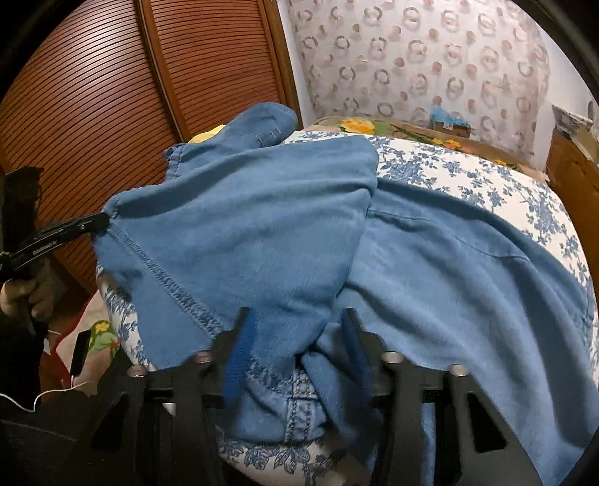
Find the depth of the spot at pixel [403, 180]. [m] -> 0.262 m
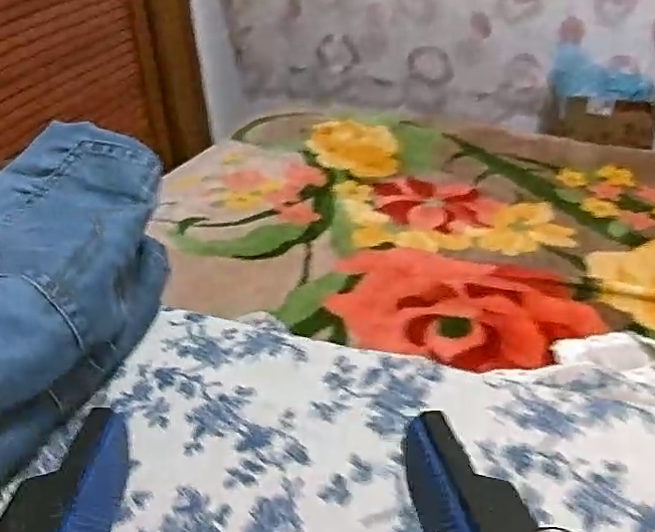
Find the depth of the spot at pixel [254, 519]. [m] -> 0.293 m
